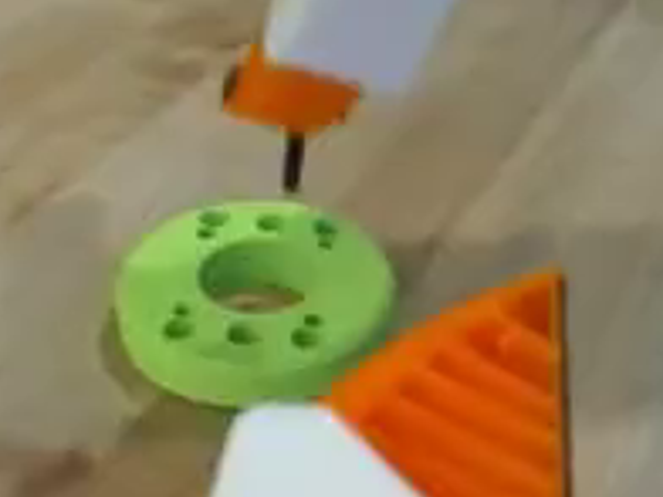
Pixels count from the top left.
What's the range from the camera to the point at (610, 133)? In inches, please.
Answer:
It's roughly 20.6in from the lens.
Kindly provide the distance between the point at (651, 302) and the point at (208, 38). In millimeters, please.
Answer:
Just about 249mm.
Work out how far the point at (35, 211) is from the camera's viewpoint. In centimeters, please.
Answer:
Roughly 47.2cm.
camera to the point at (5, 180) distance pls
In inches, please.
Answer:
Its depth is about 19.2in.
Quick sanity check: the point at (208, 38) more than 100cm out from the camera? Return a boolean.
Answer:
false
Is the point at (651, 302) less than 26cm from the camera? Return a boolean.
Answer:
false
